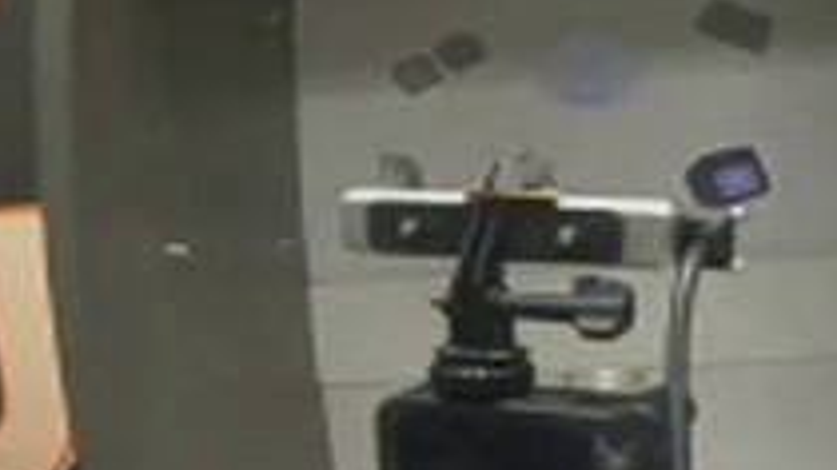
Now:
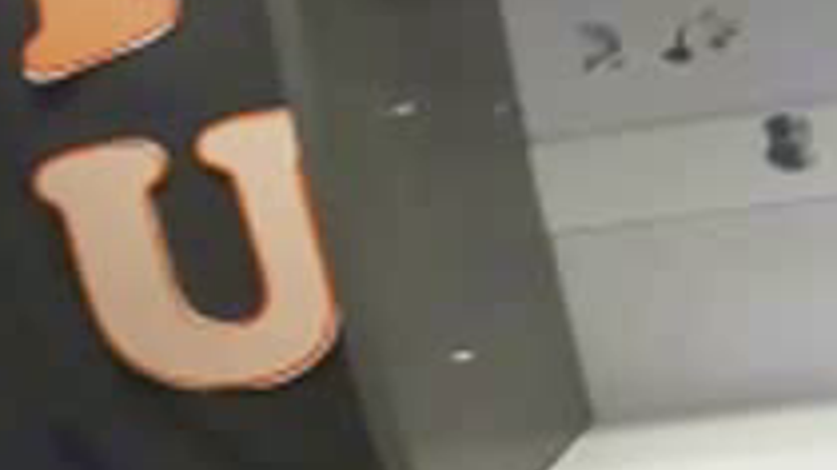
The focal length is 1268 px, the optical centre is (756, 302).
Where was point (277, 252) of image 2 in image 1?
[17, 363]
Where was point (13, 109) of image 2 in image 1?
out of view
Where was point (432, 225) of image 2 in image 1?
[193, 360]
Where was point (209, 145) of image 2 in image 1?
out of view
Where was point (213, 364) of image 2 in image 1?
out of view
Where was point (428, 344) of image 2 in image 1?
out of view
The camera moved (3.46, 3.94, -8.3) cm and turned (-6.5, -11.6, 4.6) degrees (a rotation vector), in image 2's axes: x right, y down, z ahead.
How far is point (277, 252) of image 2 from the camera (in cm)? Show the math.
In image 1: (17, 363)
Lens distortion: too large to triangulate
Depth ≈ 118.3 cm
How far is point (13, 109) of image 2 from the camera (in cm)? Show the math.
In image 1: out of view, so can't triangulate
Depth ≈ 116.2 cm
